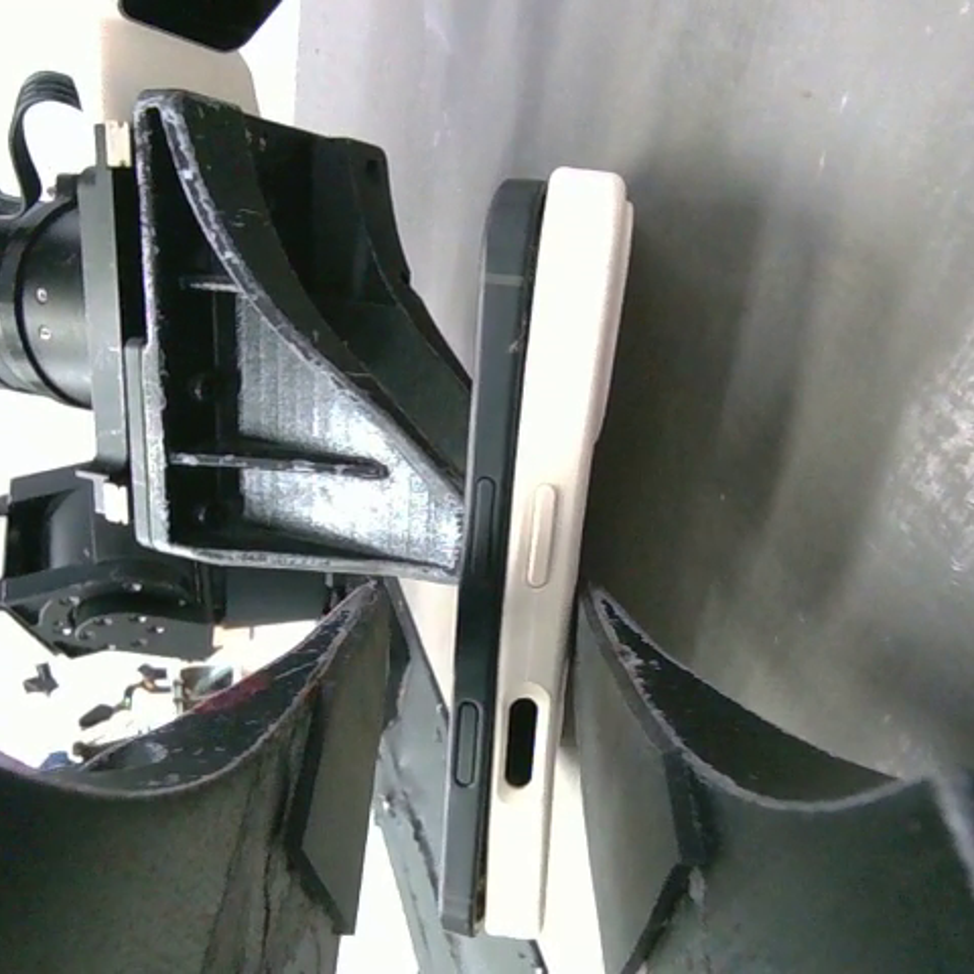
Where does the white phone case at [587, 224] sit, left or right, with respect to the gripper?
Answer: Right, judging by the image.
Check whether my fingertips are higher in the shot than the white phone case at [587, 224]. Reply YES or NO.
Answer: NO.
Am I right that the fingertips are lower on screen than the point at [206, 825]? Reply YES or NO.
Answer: NO.
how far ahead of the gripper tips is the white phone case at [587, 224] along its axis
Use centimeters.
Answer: 2.4 cm more.
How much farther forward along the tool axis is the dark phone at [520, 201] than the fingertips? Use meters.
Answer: 0.028 m in the pointing direction.
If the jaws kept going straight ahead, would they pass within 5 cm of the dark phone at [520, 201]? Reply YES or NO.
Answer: NO.
